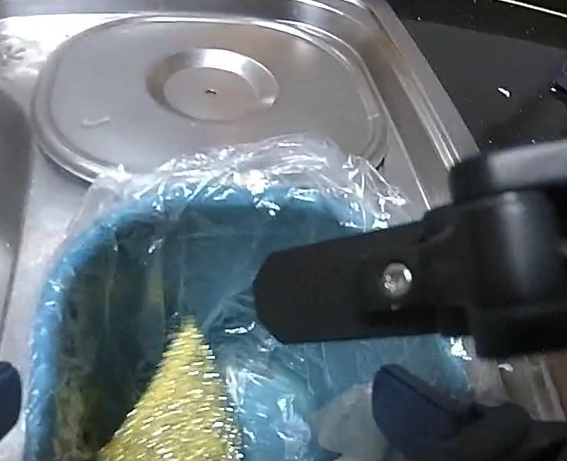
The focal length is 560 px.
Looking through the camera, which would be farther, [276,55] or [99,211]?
[276,55]

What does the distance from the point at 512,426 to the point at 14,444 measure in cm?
15.7

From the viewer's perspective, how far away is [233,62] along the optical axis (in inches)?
13.29

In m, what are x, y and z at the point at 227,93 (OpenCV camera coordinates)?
(-0.032, -0.081, 0.319)

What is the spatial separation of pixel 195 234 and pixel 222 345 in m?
0.10

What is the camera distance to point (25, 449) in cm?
16.4

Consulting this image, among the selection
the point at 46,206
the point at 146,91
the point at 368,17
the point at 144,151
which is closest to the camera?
the point at 46,206

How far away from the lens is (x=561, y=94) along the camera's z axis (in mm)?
377

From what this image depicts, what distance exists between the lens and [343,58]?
0.36 metres

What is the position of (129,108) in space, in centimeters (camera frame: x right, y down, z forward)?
(-8.3, -6.7, 29.0)

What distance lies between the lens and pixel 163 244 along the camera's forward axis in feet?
0.81

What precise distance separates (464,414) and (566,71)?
0.40 meters

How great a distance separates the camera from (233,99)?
31.6 centimetres

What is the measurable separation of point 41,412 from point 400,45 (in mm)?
311

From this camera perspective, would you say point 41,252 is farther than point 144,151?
No

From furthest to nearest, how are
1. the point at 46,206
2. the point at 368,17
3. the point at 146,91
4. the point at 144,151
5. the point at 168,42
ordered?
the point at 368,17 → the point at 168,42 → the point at 146,91 → the point at 144,151 → the point at 46,206

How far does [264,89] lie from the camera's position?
32.5cm

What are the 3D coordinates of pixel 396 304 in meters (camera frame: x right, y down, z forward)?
(0.020, 0.013, 0.098)

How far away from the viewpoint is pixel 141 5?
0.36m

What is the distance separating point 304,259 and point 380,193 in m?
0.15

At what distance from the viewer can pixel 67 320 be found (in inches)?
8.03

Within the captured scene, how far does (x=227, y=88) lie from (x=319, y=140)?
0.08 metres

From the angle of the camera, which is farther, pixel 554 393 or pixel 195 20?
pixel 195 20
